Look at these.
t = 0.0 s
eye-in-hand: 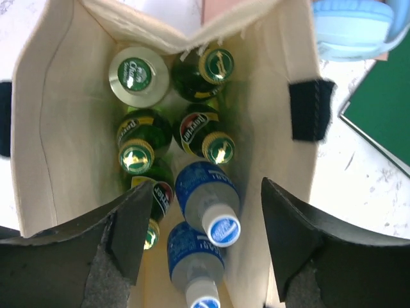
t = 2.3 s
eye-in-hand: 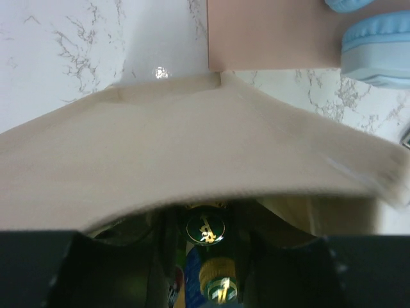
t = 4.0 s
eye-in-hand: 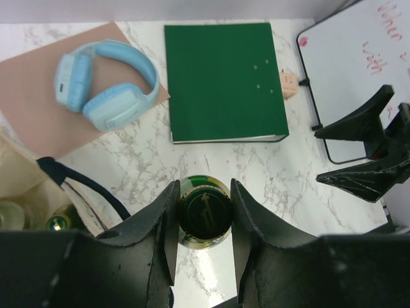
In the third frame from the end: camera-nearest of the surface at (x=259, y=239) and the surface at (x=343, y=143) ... the surface at (x=259, y=239)
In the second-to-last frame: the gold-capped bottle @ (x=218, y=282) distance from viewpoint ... 155 millimeters
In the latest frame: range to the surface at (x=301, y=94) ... 754 millimeters
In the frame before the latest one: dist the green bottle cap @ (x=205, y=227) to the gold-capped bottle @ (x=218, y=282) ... 54 millimeters
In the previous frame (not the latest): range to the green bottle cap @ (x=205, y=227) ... 124 millimeters
